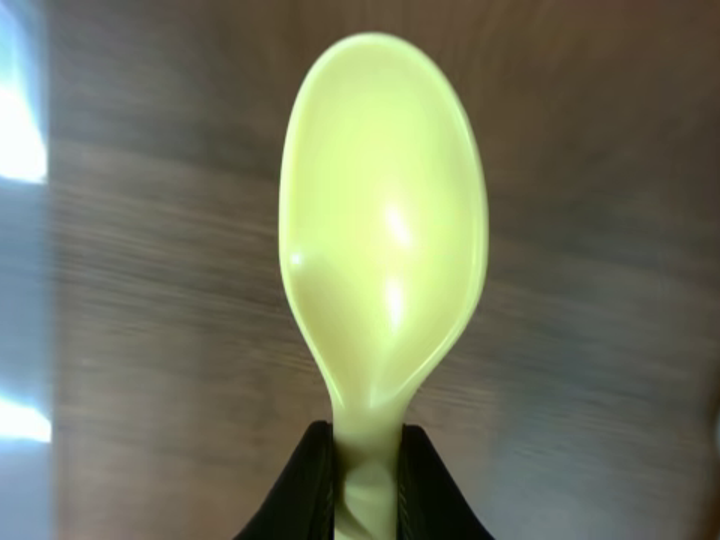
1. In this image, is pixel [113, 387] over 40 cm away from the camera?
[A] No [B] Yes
A
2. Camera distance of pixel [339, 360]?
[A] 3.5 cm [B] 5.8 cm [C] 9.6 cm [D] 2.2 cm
C
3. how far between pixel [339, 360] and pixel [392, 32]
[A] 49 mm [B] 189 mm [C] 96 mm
C
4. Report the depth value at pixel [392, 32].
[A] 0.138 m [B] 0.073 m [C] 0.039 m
A
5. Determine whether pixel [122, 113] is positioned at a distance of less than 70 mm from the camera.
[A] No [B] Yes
A
